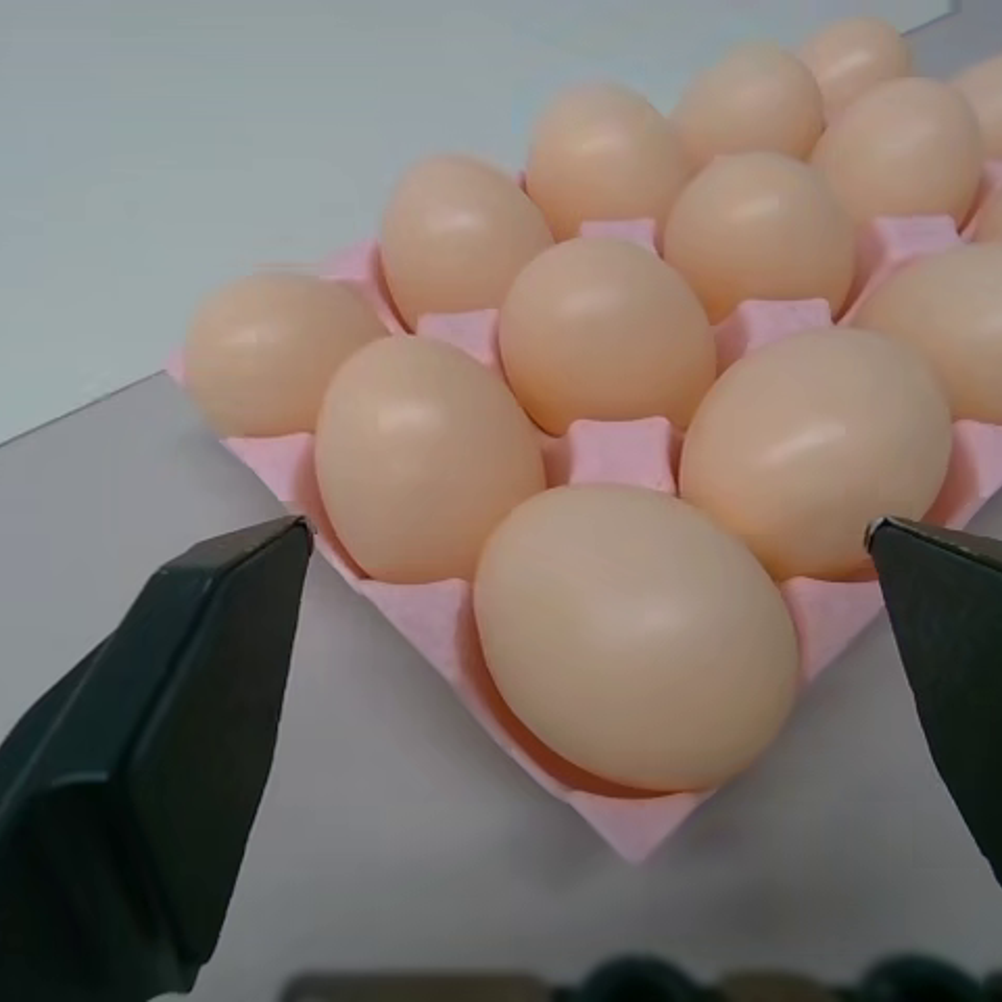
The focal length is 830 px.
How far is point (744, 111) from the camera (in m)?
0.21
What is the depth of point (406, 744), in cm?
13.9
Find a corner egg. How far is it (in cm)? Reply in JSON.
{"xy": [631, 633], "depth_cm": 10.1}
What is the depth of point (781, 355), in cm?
12.9
